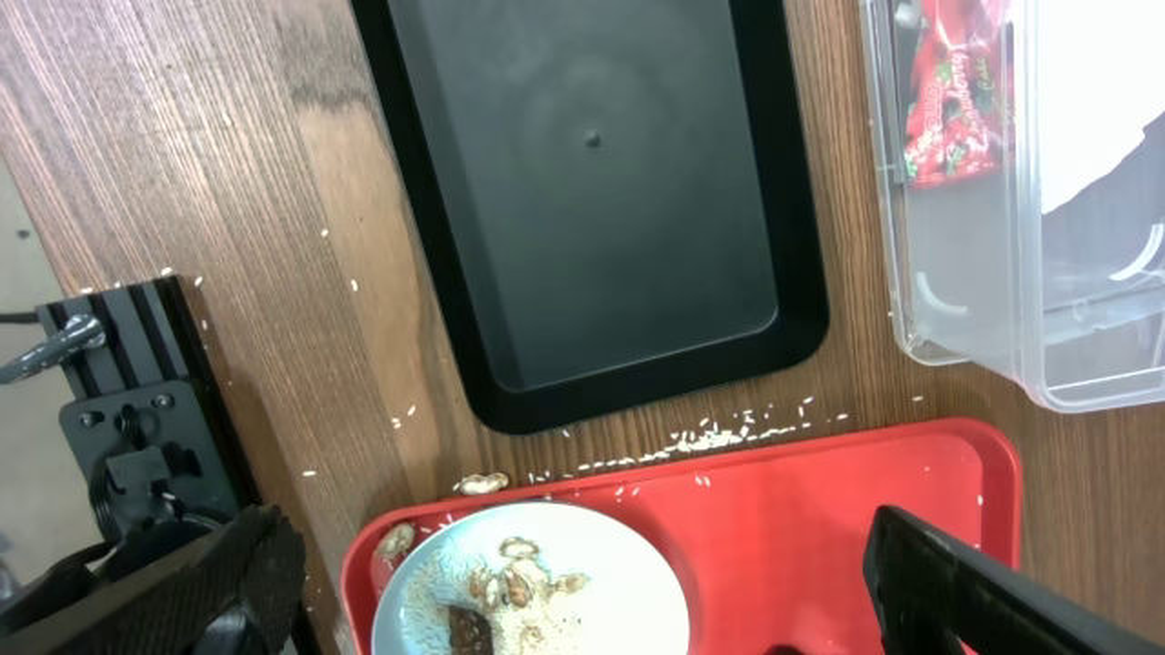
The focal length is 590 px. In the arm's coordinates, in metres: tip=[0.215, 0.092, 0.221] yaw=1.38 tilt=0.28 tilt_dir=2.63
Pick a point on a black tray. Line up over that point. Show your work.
Black tray: at (592, 117)
Where the gripper would land: (545, 308)
Offset right in the image ≈ 0.024 m
Offset up in the image ≈ 0.100 m
Image right, in the arm's axes = (cos(yaw), sin(yaw)) = (cos(1.38), sin(1.38)) = (0.190, 0.982)
Image up, in the arm's axes = (-sin(yaw), cos(yaw)) = (-0.982, 0.190)
Move = offset right × image right + offset up × image up = 0.024 × (0.190, 0.982) + 0.100 × (-0.982, 0.190) = (-0.094, 0.043) m
Goal = tip + move = (0.215, 0.092) + (-0.094, 0.043) = (0.121, 0.135) m
Distance to move = √((-0.094)² + 0.043²) = 0.103 m
Lined up before the move (within 0.02 m)? 0.103 ≥ 0.02, so no
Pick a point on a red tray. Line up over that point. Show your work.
Red tray: at (758, 534)
Where the gripper would land: (545, 308)
Offset right in the image ≈ 0.131 m
Offset up in the image ≈ -0.142 m
Image right, in the arm's axes = (cos(yaw), sin(yaw)) = (cos(1.38), sin(1.38)) = (0.190, 0.982)
Image up, in the arm's axes = (-sin(yaw), cos(yaw)) = (-0.982, 0.190)
Move = offset right × image right + offset up × image up = 0.131 × (0.190, 0.982) + (-0.142) × (-0.982, 0.190) = (0.164, 0.102) m
Goal = tip + move = (0.215, 0.092) + (0.164, 0.102) = (0.379, 0.194) m
Distance to move = √(0.164² + 0.102²) = 0.193 m
Lined up before the move (within 0.02 m)? 0.193 ≥ 0.02, so no
